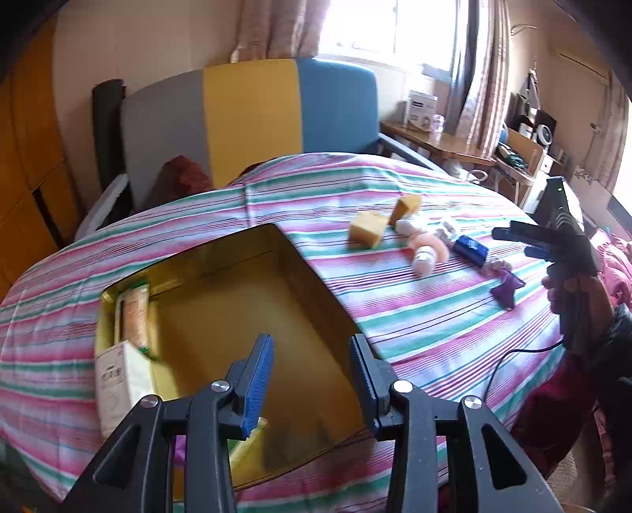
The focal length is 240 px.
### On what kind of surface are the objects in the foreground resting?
They are resting on a table covered with a multicoloured striped cloth.

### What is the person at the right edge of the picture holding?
The person is holding a black handheld device with a cable attached to it.

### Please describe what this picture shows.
Two black gripper jaws with blue tips reach over a gold tray holding a few packages, with small assorted items beside it, while a person holds a black device at the right and a chair with grey, yellow and blue panels stands behind.

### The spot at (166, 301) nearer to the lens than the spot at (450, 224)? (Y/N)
Y

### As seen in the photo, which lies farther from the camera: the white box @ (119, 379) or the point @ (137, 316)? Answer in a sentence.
Of the two, the white box @ (119, 379) and the point @ (137, 316), the farther is the point @ (137, 316).

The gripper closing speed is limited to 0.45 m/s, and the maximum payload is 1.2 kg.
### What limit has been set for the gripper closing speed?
0.45 m/s

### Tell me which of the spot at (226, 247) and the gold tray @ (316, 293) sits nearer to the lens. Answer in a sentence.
Comparing the spot at (226, 247) and the gold tray @ (316, 293), the smaller distance from the camera belongs to the gold tray @ (316, 293).

